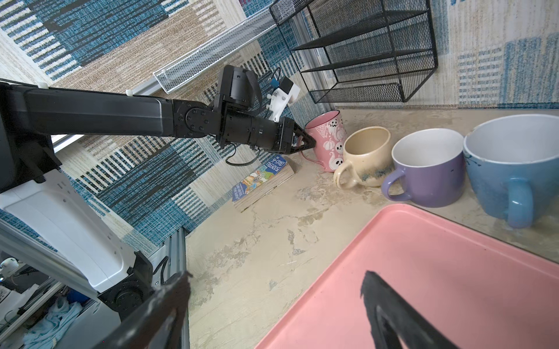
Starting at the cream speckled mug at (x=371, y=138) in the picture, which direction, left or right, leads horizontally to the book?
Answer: left
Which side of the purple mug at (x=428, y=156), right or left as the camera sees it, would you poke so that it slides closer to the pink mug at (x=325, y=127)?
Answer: right
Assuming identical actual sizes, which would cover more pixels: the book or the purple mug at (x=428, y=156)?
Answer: the purple mug
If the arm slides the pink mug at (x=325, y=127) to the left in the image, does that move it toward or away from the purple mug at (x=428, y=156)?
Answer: away from
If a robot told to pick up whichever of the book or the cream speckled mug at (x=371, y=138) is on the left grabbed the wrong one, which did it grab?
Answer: the cream speckled mug
